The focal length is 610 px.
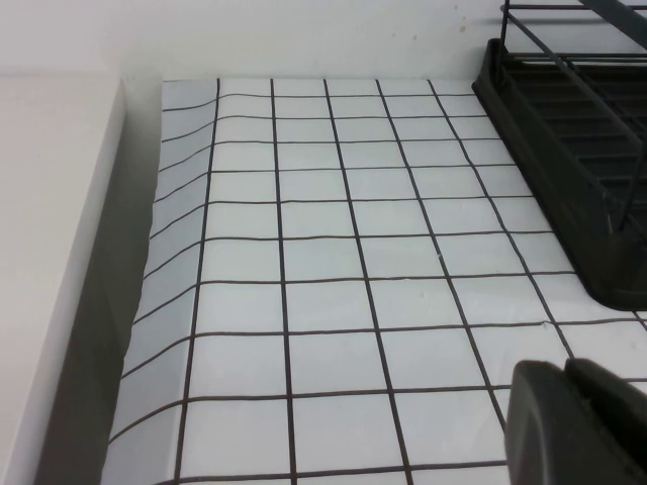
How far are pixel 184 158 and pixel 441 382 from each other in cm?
25.0

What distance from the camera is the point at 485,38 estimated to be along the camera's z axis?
55.1 centimetres

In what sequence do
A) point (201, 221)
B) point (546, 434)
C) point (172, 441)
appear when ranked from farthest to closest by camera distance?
point (201, 221), point (172, 441), point (546, 434)

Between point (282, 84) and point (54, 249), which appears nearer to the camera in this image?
point (54, 249)

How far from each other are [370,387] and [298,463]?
5.1cm

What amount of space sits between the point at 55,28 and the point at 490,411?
448 mm

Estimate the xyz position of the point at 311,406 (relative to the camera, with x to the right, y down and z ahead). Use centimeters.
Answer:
(-0.6, 7.1, 27.6)

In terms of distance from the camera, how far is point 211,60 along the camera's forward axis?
1.744 ft

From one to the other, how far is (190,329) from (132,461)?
2.89 inches

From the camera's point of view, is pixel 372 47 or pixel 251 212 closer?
pixel 251 212

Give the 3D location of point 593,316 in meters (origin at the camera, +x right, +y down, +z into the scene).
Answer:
(0.145, 0.037, 0.336)

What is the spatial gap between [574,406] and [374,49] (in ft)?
1.619

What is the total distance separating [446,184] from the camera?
430 mm

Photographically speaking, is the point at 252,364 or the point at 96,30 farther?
the point at 96,30

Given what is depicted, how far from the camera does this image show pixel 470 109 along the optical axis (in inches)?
20.72

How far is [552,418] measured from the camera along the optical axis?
0.297 feet

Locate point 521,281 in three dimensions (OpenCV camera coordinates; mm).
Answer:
(112, 19, 354)

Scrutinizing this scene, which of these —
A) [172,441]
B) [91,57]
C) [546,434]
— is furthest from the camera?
[91,57]

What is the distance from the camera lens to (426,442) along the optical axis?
0.266 metres

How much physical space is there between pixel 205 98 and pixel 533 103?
270mm

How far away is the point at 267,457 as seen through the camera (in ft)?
0.837

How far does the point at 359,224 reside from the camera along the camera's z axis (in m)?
0.385

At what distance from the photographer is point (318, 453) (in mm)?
258
